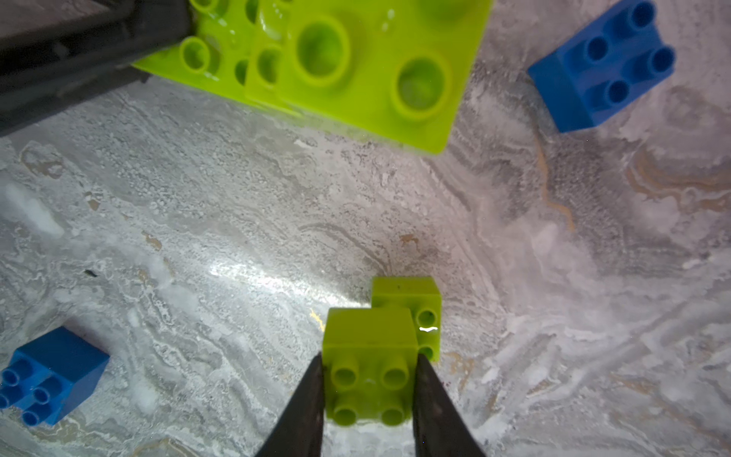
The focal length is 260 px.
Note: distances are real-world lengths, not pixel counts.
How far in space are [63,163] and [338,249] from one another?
0.14 meters

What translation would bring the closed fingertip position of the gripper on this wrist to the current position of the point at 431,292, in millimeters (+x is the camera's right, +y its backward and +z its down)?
(29, -20, -22)

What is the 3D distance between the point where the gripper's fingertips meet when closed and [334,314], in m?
0.02

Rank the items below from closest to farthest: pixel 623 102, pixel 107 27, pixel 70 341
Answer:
pixel 107 27 < pixel 623 102 < pixel 70 341

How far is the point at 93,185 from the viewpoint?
0.425ft

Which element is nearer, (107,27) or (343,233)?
(107,27)

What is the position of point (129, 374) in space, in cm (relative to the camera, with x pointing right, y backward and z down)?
(-14.0, -15.1, 8.3)

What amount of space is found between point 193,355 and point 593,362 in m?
0.22

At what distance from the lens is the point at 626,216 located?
12.3 centimetres

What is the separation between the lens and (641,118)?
0.12m

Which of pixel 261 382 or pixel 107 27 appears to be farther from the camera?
pixel 261 382

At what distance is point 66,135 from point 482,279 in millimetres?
217

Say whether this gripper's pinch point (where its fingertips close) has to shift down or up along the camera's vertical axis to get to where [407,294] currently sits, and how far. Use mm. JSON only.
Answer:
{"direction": "up", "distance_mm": 21}

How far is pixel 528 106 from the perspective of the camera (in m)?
0.12

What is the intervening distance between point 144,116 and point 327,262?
109mm

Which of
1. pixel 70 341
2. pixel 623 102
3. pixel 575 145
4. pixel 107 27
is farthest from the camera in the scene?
pixel 70 341

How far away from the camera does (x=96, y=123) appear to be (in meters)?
0.12

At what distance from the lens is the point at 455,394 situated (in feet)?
0.48

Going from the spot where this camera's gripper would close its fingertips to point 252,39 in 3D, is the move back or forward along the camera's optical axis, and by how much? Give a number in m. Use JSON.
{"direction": "back", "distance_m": 0.021}

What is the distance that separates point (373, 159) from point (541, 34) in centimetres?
8.7

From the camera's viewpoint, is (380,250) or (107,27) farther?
(380,250)

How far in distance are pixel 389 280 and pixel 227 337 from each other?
0.10m

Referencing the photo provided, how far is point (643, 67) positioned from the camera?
91 mm

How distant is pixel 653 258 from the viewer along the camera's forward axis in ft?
0.42

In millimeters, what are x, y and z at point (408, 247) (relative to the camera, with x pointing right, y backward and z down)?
(22, -130, 11)

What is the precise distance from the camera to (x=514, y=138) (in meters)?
0.12

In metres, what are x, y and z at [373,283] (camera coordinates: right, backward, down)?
(0.004, -0.126, 0.027)
